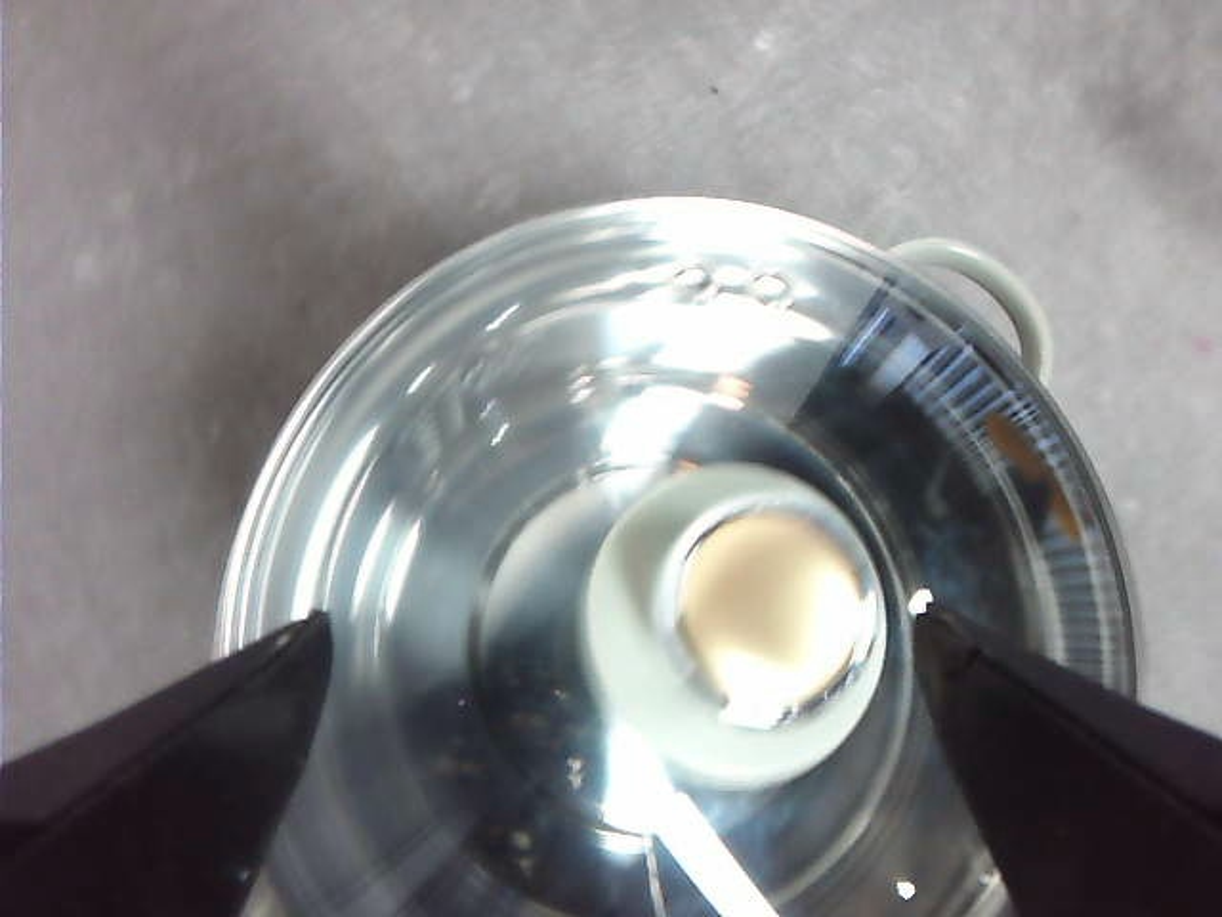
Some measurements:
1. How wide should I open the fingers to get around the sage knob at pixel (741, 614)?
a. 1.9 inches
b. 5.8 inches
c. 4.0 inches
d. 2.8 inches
d
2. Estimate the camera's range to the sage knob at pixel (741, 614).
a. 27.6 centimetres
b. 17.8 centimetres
b
